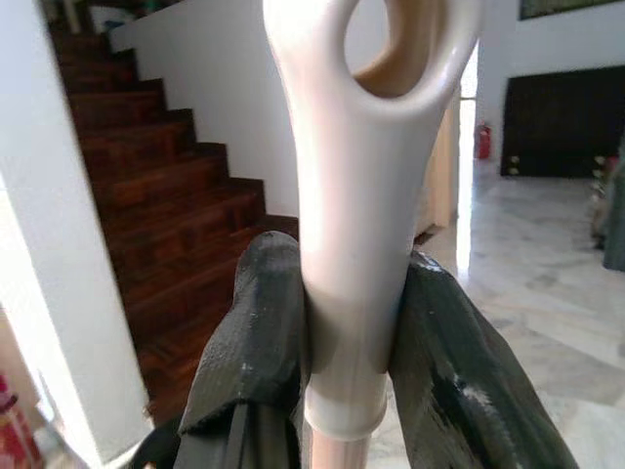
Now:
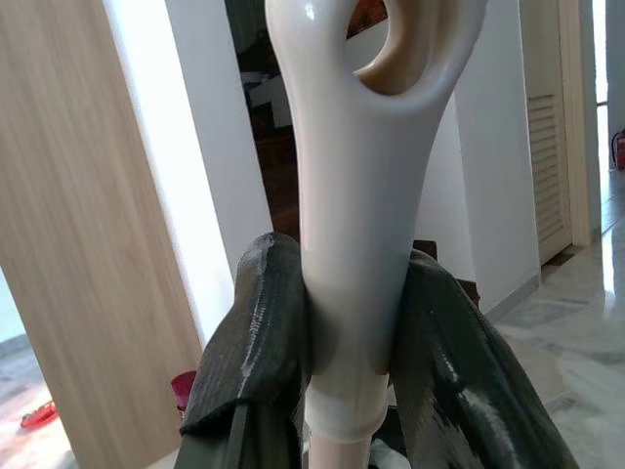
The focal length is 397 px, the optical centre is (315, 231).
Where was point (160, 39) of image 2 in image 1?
out of view
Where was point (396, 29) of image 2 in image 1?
on the gripper
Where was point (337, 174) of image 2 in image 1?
moved
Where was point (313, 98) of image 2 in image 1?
moved
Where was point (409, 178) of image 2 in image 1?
on the gripper
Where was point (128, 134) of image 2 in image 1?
out of view
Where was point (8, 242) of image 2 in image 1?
out of view
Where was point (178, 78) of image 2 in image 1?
out of view
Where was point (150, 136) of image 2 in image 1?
out of view
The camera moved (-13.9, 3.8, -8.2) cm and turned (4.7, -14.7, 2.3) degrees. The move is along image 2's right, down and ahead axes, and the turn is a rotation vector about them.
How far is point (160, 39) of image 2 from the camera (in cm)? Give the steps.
Same point in image 1: out of view, so can't triangulate
Depth ≈ 88.8 cm
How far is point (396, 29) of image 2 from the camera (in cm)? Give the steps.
Same point in image 1: it moves with the camera, so can't triangulate
Depth ≈ 6.6 cm
